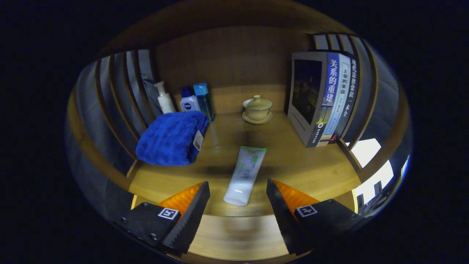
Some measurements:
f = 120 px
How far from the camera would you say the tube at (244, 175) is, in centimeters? I'd estimate 21 cm.
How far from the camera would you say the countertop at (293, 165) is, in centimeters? I'd estimate 23 cm.
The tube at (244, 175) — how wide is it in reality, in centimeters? 5 cm wide.
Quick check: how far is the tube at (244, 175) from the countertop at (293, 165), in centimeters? 10 cm
